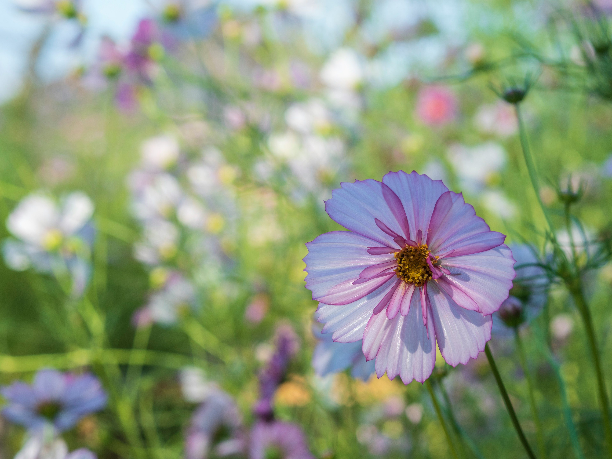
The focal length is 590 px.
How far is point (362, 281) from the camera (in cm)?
19.1
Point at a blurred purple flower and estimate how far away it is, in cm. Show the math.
Pixel: (275, 371)
Endpoints: (259, 416), (290, 327)
Apparent size = √((290 - 259)² + (416 - 327)²) = 94 px
Actual size ≈ 5.3 cm
Depth = focal length · actual size / apparent size = 590 · 5.3 / 94 = 33.3 cm
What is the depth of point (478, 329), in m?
0.18
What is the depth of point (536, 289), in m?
0.23
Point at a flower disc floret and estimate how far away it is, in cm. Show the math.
Pixel: (413, 265)
Endpoints: (410, 245), (417, 286)
Apparent size = √((417 - 410)² + (286 - 245)²) = 42 px
Actual size ≈ 1.4 cm
Depth = focal length · actual size / apparent size = 590 · 1.4 / 42 = 19.7 cm
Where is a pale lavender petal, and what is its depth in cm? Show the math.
Pixel: (401, 344)
Endpoints: (380, 313), (424, 380)
Apparent size = √((424 - 380)² + (380 - 313)²) = 80 px
Actual size ≈ 2.5 cm
Depth = focal length · actual size / apparent size = 590 · 2.5 / 80 = 18.4 cm
